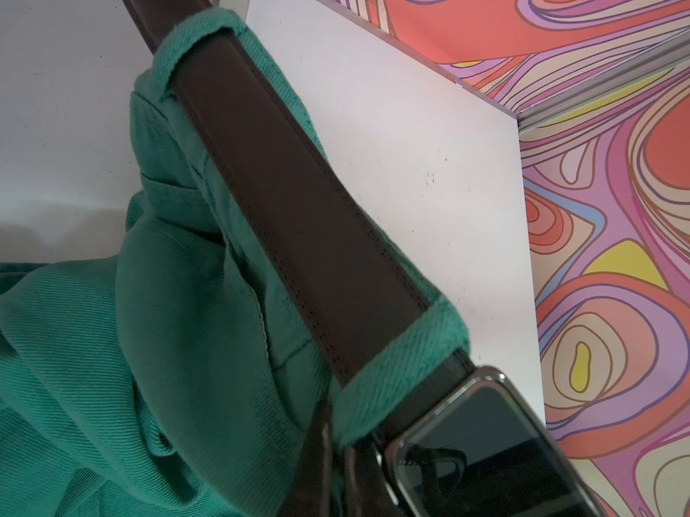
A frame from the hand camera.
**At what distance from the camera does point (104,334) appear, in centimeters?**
About 16 cm.

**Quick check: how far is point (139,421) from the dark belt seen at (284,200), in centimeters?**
About 16 cm.

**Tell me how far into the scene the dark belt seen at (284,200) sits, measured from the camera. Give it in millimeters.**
About 100 mm.

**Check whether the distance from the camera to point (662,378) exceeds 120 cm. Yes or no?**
No.

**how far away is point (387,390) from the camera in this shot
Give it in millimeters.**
About 78 mm.

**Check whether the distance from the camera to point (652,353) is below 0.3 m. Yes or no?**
No.

